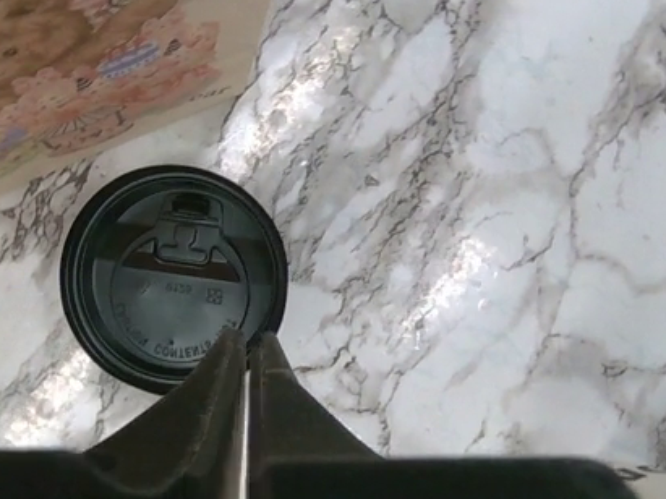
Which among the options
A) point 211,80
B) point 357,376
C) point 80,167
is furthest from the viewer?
point 357,376

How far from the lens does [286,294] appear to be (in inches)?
10.42

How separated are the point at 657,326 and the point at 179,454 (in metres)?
0.309

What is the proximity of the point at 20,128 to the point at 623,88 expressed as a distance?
0.281 m

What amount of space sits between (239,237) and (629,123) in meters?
0.205

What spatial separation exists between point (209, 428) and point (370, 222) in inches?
8.53

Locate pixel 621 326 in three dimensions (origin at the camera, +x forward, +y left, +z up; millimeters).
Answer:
(323, -141, -38)

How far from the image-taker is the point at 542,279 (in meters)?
0.315

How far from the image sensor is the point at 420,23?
308mm

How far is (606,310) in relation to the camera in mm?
322

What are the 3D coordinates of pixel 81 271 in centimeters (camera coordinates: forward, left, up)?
(25.0, 10.3, -0.9)

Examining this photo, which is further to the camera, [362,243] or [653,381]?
[653,381]

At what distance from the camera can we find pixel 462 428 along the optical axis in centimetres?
30.3

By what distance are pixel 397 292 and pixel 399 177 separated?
0.054m

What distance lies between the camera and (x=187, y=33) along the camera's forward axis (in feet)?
0.593

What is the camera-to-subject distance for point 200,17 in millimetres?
174

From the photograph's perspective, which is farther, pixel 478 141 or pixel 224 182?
pixel 478 141

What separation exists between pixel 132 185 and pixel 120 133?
24 millimetres

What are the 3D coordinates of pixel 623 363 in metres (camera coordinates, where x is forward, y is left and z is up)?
(0.323, -0.142, -0.056)

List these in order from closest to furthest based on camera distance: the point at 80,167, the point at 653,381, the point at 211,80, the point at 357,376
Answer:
the point at 211,80 < the point at 80,167 < the point at 357,376 < the point at 653,381

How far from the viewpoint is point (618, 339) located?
32.3 centimetres

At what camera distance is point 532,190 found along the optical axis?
316 millimetres
